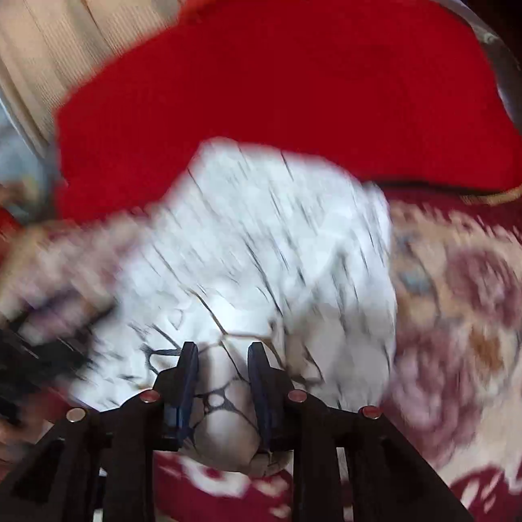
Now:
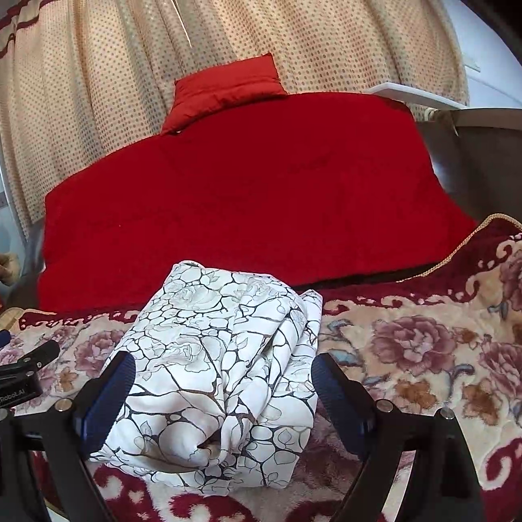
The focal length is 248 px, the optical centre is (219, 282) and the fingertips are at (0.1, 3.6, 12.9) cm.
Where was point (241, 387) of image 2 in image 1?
[306, 328]
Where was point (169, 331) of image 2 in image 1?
[212, 245]
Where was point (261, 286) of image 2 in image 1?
[323, 179]
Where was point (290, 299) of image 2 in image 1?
[360, 198]
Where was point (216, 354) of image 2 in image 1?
[275, 277]
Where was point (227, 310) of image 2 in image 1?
[284, 211]
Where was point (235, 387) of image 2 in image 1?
[299, 328]
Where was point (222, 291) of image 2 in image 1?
[274, 186]
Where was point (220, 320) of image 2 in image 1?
[277, 227]
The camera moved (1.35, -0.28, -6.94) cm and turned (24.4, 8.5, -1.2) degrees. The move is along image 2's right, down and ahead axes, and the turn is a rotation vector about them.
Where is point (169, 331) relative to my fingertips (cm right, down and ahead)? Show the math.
In image 1: (212, 245)
Lens distortion: too large to triangulate
Estimated depth: about 26.2 cm
Right of the camera: about -5.5 cm
Down from the camera: about 5.3 cm
Offset = (right, down, depth) - fingertips = (-5.5, 5.3, 26.2) - (0.1, 3.6, 12.9) = (-5.6, 1.7, 13.3) cm
Between the fingers? no
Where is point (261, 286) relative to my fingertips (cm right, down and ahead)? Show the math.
In image 1: (323, 179)
Lens distortion: too large to triangulate
Estimated depth: about 28.3 cm
Right of the camera = (x - centre x) * depth / focal length = (261 - 219) * 28.3 / 248 = 4.8 cm
Down from the camera = (y - centre y) * depth / focal length = (286 - 282) * 28.3 / 248 = 0.5 cm
Offset = (right, down, depth) - fingertips = (4.8, 0.5, 28.3) - (0.1, 3.6, 12.9) = (4.7, -3.1, 15.4) cm
Between the fingers? no
